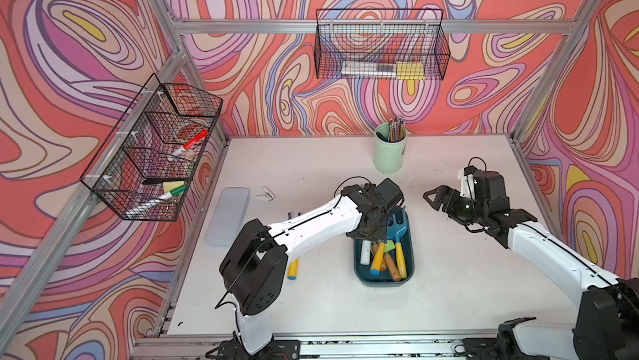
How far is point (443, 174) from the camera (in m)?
1.118
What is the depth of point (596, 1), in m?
0.842
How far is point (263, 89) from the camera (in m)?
1.104
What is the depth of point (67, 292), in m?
0.596
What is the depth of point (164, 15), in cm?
86.4
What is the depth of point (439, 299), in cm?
84.9
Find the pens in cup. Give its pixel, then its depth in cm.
(396, 130), 102.9 cm
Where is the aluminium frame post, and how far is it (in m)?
(551, 79), 1.049 m
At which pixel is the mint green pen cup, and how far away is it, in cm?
(390, 138), 106.0 cm
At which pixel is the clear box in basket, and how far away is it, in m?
(360, 70), 0.838 m
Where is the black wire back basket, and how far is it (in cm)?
(383, 43), 98.9 cm
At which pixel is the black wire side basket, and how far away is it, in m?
(142, 172), 0.753 m
